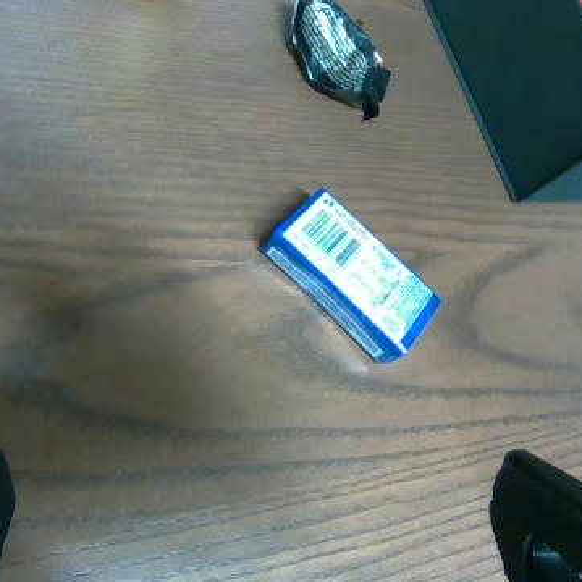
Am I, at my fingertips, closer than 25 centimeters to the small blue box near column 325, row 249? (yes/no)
Yes
